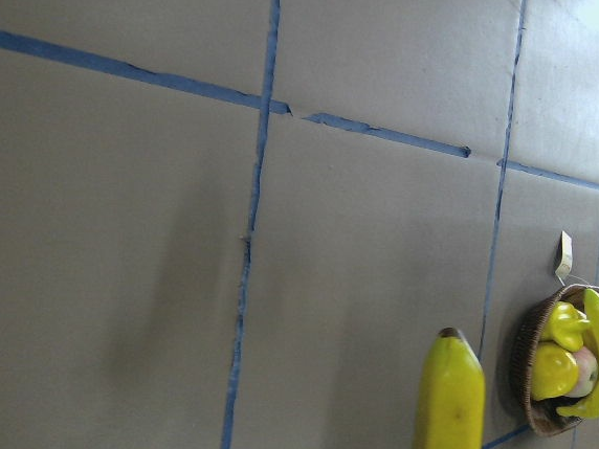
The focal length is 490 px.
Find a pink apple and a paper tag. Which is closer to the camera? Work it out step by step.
Pink apple: pixel (589, 366), depth ≈ 70.0 cm
Paper tag: pixel (564, 252), depth ≈ 77.5 cm
Compare the depths: 70.0 < 77.5
Closer: pink apple
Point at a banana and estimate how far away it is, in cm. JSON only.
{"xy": [450, 401], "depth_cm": 25.3}
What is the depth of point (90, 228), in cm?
31.0
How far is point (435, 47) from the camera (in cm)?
52.1
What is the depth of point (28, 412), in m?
0.297
